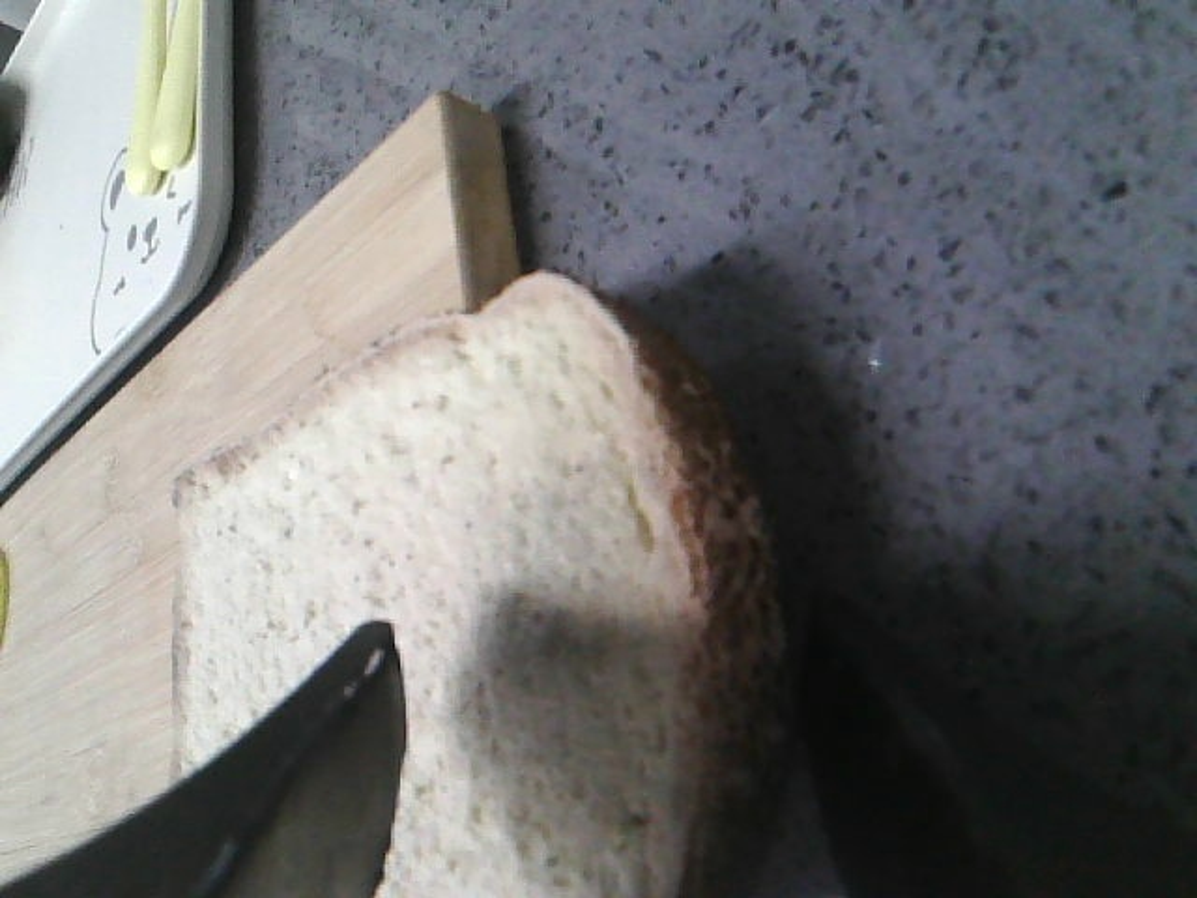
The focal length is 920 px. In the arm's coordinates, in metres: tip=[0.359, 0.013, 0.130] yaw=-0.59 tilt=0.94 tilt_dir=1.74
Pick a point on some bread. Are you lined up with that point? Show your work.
Bread: pixel (513, 485)
Going straight down, the gripper lands at: (616, 680)
Gap right in the image ≈ -0.016 m
Gap up in the image ≈ 0.027 m
Image right, in the arm's axes = (cos(yaw), sin(yaw)) = (cos(-0.59), sin(-0.59)) = (0.831, -0.556)
Image up, in the arm's axes = (-sin(yaw), cos(yaw)) = (0.556, 0.831)
Move = gap right * image right + gap up * image up = -0.016 * (0.831, -0.556) + 0.027 * (0.556, 0.831) = (0.002, 0.031) m
New position = tip + move = (0.359, 0.013) + (0.002, 0.031) = (0.361, 0.044) m
Distance to move = sqrt(0.002^2 + 0.031^2) = 0.031 m
Lined up (within 0.02 m)? 0.031 >= 0.02, so no
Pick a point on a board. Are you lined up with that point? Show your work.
Board: pixel (408, 238)
Going straight down, the gripper lands at: (616, 680)
Gap right in the image ≈ -0.066 m
Gap up in the image ≈ 0.089 m
Image right, in the arm's axes = (cos(yaw), sin(yaw)) = (cos(-0.59), sin(-0.59)) = (0.831, -0.556)
Image up, in the arm's axes = (-sin(yaw), cos(yaw)) = (0.556, 0.831)
Move = gap right * image right + gap up * image up = -0.066 * (0.831, -0.556) + 0.089 * (0.556, 0.831) = (-0.005, 0.111) m
New position = tip + move = (0.359, 0.013) + (-0.005, 0.111) = (0.354, 0.124) m
Distance to move = sqrt((-0.005)^2 + 0.111^2) = 0.111 m
Lined up (within 0.02 m)? 0.111 >= 0.02, so no
